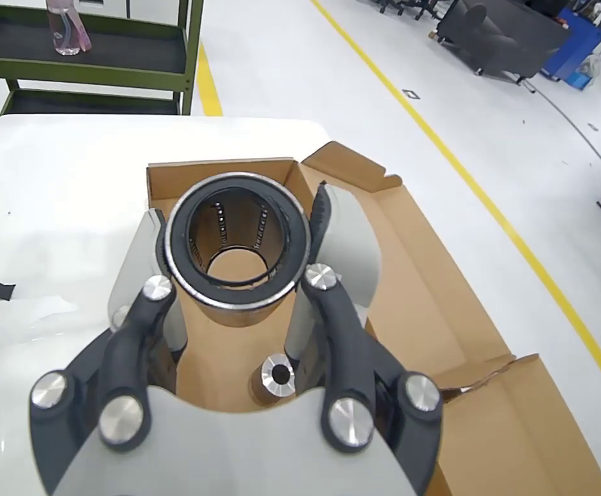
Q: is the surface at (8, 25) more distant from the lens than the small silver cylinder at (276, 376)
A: Yes.
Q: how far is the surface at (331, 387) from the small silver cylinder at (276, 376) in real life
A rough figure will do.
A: Roughly 25 centimeters.
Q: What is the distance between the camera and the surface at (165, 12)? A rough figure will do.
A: Roughly 139 centimeters.
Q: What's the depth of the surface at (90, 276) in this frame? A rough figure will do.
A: Roughly 33 centimeters.
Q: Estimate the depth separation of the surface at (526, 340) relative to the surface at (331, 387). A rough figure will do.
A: Roughly 121 centimeters.
